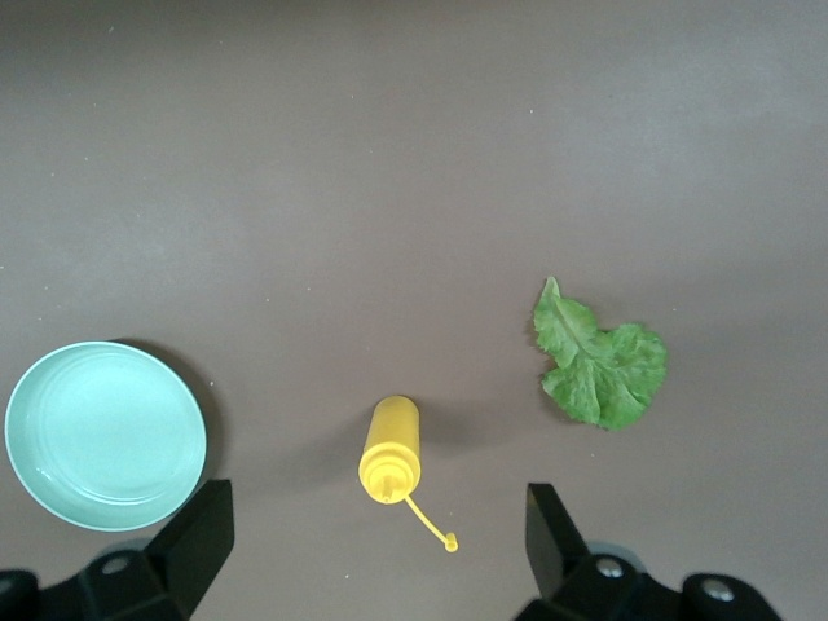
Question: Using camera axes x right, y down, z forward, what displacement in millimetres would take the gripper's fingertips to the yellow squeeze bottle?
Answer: (-9, 54, 208)

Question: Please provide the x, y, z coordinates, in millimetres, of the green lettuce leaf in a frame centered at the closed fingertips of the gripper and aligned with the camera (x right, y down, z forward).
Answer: (206, 5, 345)

